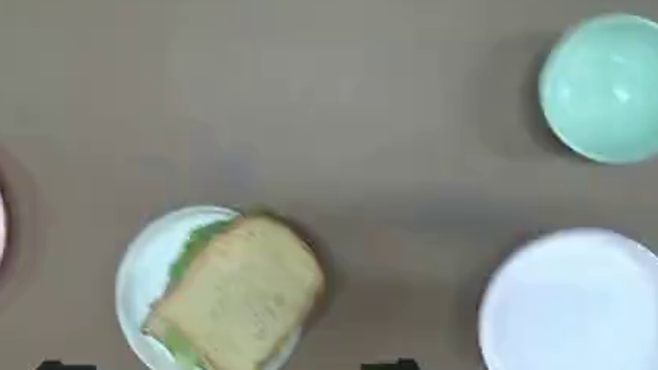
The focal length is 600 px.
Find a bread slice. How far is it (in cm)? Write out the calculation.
Position in the image: (249, 289)
Opposite edges: (197, 350), (295, 235)
Apparent size = √((295 - 197)² + (350 - 235)²) = 151 px
Real size ≈ 13.6 cm
Distance from the camera = focal length · real size / apparent size = 600 · 13.6 / 151 = 54.0 cm
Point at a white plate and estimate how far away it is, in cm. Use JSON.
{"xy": [584, 316], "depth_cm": 56.1}
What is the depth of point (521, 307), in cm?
56.7
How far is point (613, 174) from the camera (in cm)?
55.3
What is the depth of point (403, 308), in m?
0.586
